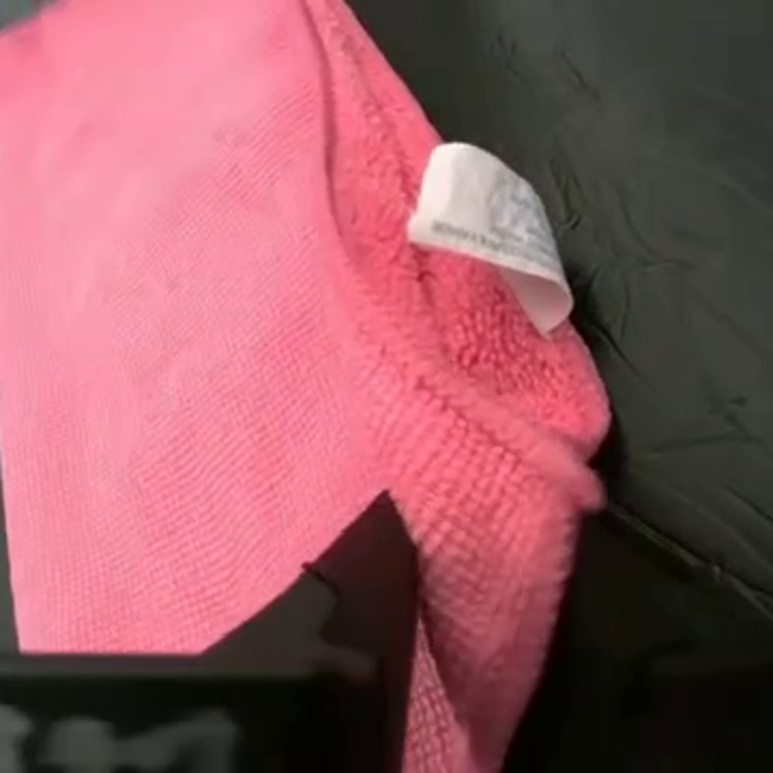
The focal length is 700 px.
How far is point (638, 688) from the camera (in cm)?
6.1
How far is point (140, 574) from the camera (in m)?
0.149
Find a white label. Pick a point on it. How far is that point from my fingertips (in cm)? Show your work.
Where the fingertips would meet: pixel (457, 509), depth: about 10.9 cm
White label: pixel (492, 226), depth: about 11.4 cm
Forward = object depth - fingertip depth = 11.4 - 10.9 = 0.5 cm
Right of the fingertips: about 0.6 cm
Down from the fingertips: about -4.5 cm
Straight-line distance = sqrt(forward^2 + right^2 + down^2) = sqrt(0.5^2 + 0.6^2 + (-4.5)^2) = 4.6 cm
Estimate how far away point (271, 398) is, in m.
0.142
